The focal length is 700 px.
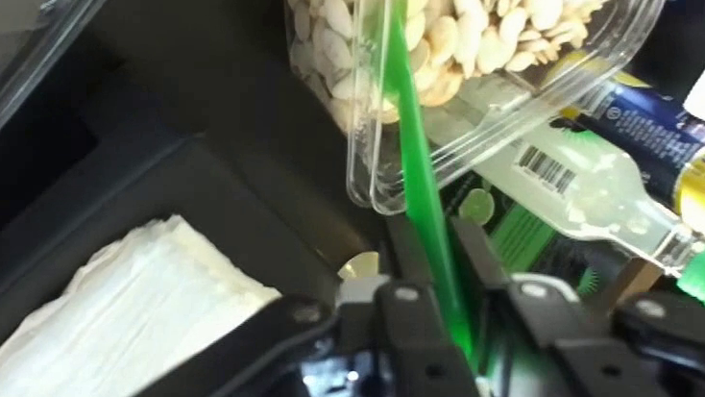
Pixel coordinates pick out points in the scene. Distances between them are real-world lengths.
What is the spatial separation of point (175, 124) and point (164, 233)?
0.122 feet

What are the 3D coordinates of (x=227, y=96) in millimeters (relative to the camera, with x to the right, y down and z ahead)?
(-50, -40, 274)

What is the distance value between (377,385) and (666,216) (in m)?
0.245

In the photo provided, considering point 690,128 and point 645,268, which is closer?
point 690,128

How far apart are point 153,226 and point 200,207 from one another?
1.8cm

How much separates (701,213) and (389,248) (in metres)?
0.305

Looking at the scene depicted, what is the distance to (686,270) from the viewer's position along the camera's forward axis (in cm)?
31.3

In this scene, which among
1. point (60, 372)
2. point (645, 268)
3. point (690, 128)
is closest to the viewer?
point (60, 372)

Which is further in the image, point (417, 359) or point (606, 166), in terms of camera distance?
point (606, 166)

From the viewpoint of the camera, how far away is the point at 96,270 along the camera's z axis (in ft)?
0.730

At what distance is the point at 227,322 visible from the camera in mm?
218

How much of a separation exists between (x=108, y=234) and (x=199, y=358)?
0.125 metres

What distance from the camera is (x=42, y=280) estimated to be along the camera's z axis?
8.53 inches

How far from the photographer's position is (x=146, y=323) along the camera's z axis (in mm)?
217

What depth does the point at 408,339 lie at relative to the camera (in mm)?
107

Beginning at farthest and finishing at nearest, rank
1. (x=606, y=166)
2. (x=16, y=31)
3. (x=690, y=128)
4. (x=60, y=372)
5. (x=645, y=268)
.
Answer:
(x=645, y=268)
(x=690, y=128)
(x=606, y=166)
(x=60, y=372)
(x=16, y=31)

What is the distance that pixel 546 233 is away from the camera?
429 millimetres

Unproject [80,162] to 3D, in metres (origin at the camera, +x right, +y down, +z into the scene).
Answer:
(-0.087, -0.011, 0.221)

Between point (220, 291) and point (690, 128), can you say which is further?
point (690, 128)

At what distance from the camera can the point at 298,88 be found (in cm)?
30.1

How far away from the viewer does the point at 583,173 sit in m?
0.330

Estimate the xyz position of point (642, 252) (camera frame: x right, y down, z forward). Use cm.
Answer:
(12.9, 2.4, 32.7)
